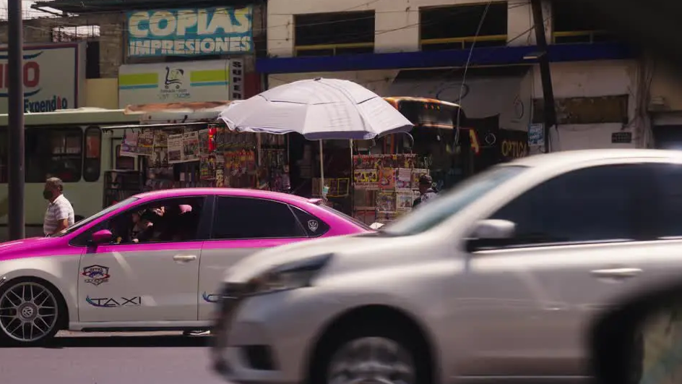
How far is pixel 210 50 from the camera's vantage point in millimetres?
27624

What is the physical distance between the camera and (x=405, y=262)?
598cm

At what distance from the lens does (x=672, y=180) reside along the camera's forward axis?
5.91m

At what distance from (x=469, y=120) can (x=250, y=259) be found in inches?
728

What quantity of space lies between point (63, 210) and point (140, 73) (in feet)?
53.6

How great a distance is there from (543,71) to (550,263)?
11.9 meters

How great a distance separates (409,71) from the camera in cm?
2589

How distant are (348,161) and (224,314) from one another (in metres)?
10.8

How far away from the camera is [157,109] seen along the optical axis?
17.4 meters

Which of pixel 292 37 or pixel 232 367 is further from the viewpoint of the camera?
pixel 292 37

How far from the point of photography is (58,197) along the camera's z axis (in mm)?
12717

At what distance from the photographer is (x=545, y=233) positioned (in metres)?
5.94

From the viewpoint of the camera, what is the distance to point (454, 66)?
25246 millimetres

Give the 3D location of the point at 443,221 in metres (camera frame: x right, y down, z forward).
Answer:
(0.59, 0.17, 6.11)

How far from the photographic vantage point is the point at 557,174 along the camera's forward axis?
235 inches

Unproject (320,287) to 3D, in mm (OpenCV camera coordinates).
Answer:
(-116, 537, 5990)

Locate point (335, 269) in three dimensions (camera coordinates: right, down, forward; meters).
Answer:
(-0.03, 0.44, 6.03)

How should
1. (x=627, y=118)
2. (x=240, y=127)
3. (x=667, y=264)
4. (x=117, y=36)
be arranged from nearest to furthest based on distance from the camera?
(x=667, y=264) < (x=240, y=127) < (x=627, y=118) < (x=117, y=36)

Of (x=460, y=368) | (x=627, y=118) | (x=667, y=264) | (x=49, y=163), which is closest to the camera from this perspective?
(x=667, y=264)

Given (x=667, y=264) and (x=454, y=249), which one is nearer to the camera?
(x=667, y=264)

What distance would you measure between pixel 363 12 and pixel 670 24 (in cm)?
2639

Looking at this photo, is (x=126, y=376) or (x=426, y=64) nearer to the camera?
(x=126, y=376)

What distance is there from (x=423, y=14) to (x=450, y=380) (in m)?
20.7
